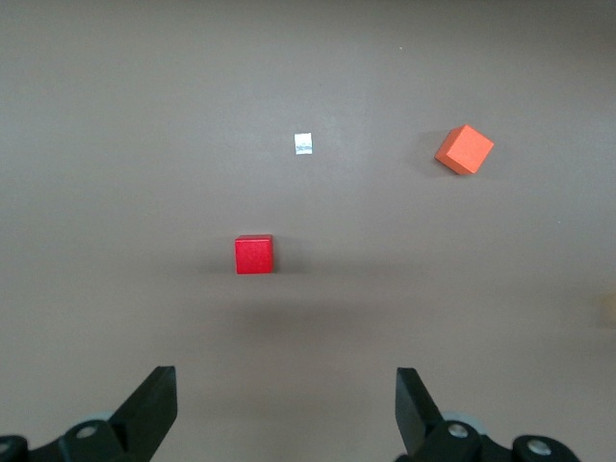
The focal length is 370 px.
Hey, how would you shift the small pale scrap seen at <302, 139> so it ends up where the small matte deep red cube seen at <253, 249> is? Use the camera's left/right, up/down and forward/back.
[A] 2.7 in left, 6.3 in up and 1.1 in back
[B] 2.7 in right, 6.3 in up and 1.1 in back
[C] 2.7 in right, 6.3 in down and 1.1 in back
[D] 2.7 in left, 6.3 in down and 1.1 in back
Answer: D
In the photo, does the orange-red cube seen at <465, 148> lie right or left of the small matte deep red cube seen at <253, 249>?
[A] left
[B] right
Answer: B
Judging by the image, which way, down or up, should the small matte deep red cube seen at <253, 249> go to reach the orange-red cube seen at <465, 148>?
[A] up
[B] down
Answer: A
